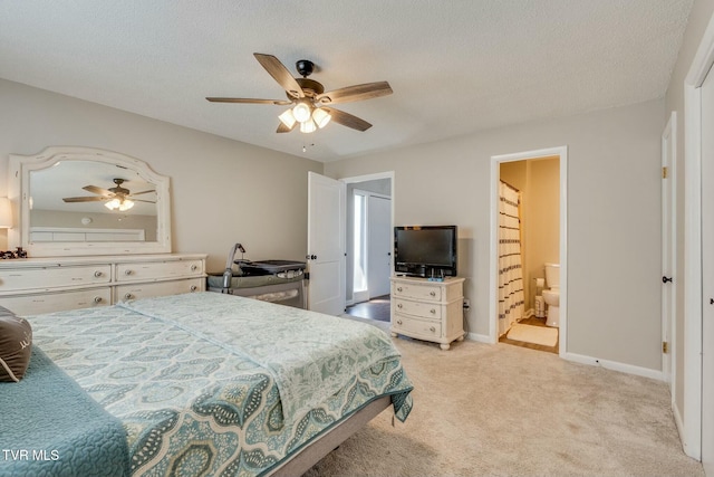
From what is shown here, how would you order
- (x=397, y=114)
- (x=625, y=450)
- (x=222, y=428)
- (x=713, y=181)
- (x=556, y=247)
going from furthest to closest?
1. (x=556, y=247)
2. (x=397, y=114)
3. (x=625, y=450)
4. (x=713, y=181)
5. (x=222, y=428)

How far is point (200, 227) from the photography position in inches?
147

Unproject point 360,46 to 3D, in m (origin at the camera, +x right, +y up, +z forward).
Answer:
(0.02, 1.21, 2.08)

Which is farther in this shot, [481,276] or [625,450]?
[481,276]

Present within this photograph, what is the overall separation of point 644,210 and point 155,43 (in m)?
3.94

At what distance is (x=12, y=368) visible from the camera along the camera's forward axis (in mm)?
1066

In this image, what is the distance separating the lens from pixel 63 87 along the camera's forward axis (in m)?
2.69

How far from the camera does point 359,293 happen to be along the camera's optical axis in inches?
242

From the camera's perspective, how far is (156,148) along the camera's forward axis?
11.1ft

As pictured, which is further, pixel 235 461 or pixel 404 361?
pixel 404 361

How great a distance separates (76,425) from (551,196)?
568 centimetres

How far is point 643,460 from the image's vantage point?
5.69ft

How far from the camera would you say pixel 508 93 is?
2740 mm

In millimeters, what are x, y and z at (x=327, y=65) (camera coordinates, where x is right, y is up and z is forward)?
(-207, 1212, 2309)

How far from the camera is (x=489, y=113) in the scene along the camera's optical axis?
3182 mm

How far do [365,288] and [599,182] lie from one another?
4.13m

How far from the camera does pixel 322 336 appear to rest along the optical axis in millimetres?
1576

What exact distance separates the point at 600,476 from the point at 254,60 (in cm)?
312

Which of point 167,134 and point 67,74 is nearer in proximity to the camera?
point 67,74

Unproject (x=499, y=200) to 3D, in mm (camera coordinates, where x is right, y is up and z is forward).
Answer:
(1621, 432, 3754)

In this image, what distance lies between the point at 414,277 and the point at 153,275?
2670 mm

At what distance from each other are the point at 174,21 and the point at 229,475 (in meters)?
2.24

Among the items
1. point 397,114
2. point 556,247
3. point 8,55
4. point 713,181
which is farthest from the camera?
point 556,247
